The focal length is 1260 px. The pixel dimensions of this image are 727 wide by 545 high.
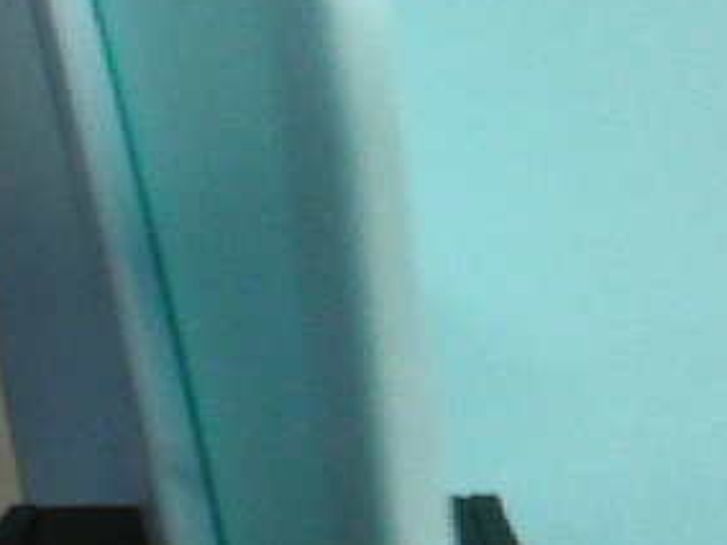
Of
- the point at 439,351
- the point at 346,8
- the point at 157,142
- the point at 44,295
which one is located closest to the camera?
the point at 346,8

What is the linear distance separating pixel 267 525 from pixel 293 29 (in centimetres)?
3.5

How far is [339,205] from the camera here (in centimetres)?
7.6

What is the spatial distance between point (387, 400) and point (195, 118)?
2.6 cm

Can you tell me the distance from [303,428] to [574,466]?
0.147 m

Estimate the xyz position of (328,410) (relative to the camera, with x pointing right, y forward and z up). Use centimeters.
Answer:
(-0.2, 8.0, -0.9)

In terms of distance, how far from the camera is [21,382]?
0.183 metres

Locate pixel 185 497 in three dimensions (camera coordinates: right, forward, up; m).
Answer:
(-0.013, 0.091, -0.016)

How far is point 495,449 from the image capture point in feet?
0.718

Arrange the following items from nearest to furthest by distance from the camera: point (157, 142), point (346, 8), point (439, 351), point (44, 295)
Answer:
point (346, 8) → point (157, 142) → point (44, 295) → point (439, 351)

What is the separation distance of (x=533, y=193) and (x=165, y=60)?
0.430ft

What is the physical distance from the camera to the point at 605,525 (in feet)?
0.744

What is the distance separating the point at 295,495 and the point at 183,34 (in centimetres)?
3.4

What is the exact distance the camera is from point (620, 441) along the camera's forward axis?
0.226 metres

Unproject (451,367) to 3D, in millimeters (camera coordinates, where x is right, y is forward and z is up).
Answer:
(14, 213, -16)

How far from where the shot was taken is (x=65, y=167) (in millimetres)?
111

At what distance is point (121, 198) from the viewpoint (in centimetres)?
9.4

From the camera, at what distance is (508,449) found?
22.0 cm

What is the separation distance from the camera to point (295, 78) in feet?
0.250

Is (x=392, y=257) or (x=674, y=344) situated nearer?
(x=392, y=257)

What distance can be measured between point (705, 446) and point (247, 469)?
0.157m

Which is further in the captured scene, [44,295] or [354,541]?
[44,295]
